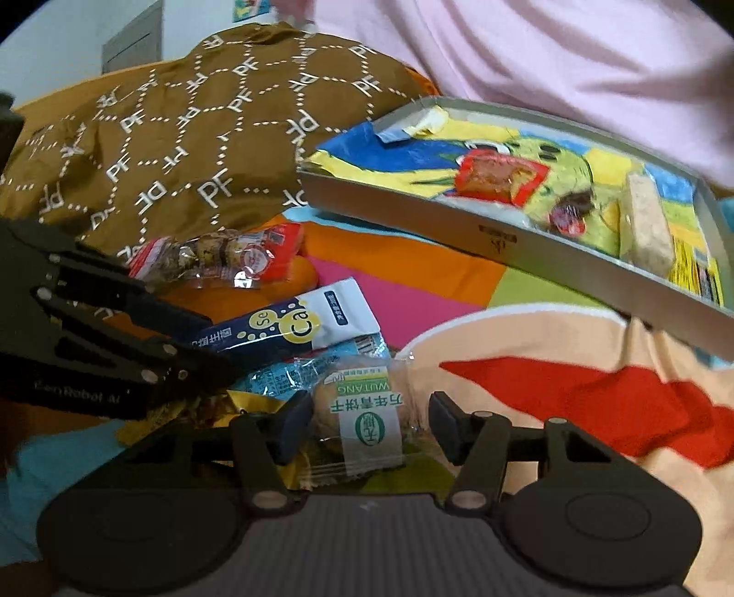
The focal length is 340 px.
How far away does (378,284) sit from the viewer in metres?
0.21

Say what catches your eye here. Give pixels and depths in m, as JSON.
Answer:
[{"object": "green label", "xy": [366, 404], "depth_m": 0.144}]

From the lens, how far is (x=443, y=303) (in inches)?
7.77

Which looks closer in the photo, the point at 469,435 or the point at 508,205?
the point at 469,435

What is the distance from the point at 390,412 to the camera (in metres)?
0.14

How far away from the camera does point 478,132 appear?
338 millimetres

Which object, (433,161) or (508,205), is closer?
(508,205)

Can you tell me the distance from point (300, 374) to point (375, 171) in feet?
0.67

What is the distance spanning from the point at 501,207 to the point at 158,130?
0.38m

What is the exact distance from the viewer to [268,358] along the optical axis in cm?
17.1

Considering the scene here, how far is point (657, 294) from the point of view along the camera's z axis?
13.6cm

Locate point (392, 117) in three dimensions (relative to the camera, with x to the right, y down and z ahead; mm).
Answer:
(24, -217, 320)

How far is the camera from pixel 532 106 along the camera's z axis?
332 mm

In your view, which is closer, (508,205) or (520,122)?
(508,205)

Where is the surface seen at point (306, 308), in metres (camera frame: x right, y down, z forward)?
(-0.035, -0.006, 0.183)

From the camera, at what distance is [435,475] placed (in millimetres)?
136

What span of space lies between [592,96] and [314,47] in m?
0.35

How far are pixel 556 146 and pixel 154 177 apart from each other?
0.43 meters
